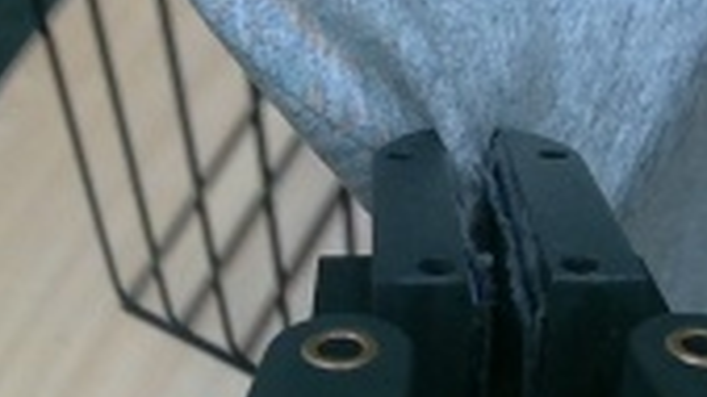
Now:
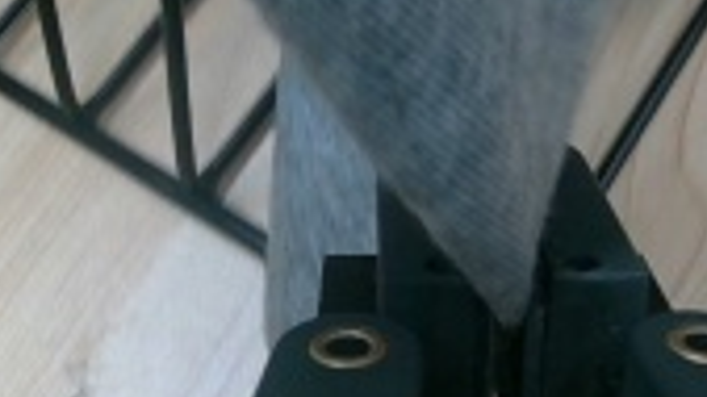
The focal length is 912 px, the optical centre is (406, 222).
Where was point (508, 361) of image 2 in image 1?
on the gripper
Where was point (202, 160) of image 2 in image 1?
hidden
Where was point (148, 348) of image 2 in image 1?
out of view
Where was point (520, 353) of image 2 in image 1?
on the gripper
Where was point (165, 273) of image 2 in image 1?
out of view
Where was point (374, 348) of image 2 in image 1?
on the gripper
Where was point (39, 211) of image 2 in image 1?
out of view
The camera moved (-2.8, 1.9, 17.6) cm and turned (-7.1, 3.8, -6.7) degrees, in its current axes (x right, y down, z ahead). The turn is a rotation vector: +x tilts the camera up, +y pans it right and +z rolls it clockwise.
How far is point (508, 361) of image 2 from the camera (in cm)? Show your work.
Match in image 1: it moves with the camera, so can't triangulate
Depth by eye: about 9.1 cm
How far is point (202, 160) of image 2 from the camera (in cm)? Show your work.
Match in image 1: hidden, so can't triangulate
Depth by eye: about 17.4 cm
